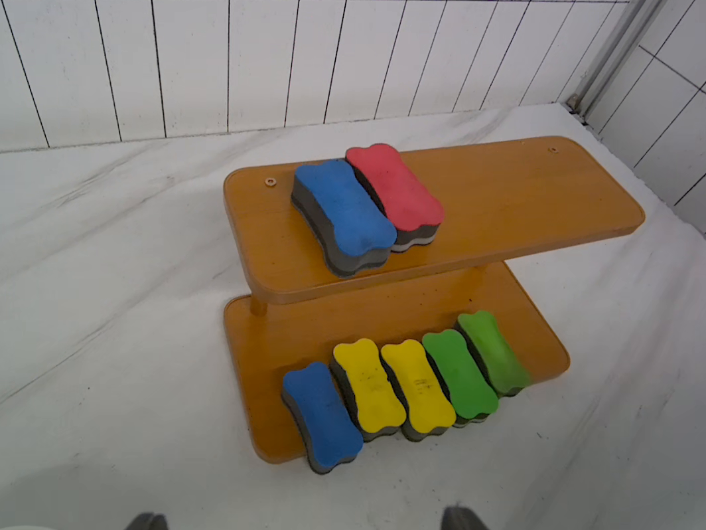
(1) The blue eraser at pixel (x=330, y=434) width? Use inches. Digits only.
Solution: 1.4
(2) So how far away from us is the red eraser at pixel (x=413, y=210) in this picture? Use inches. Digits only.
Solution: 10.2
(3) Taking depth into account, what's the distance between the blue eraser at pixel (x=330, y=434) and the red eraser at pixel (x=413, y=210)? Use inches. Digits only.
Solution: 6.0
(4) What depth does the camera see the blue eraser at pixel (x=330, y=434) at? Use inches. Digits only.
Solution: 12.1
